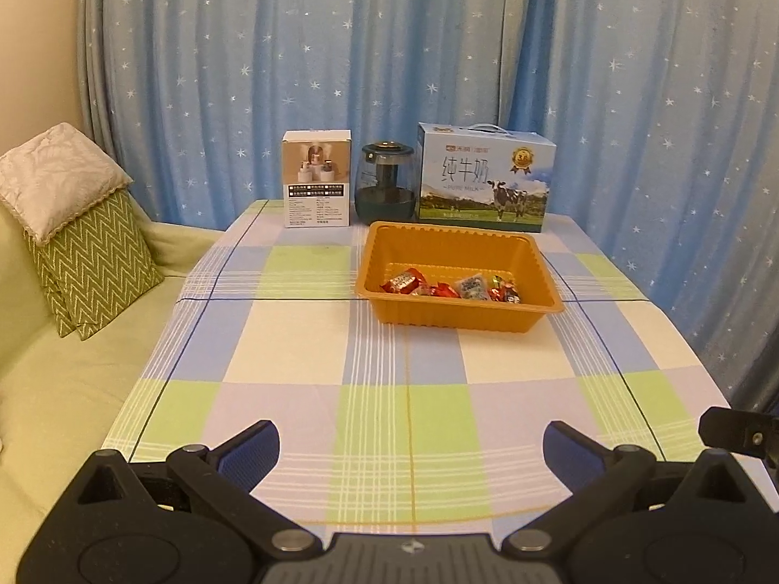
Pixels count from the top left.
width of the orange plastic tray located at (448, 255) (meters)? 0.272
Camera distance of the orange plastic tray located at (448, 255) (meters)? 0.671
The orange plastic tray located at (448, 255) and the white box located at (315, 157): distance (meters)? 0.322
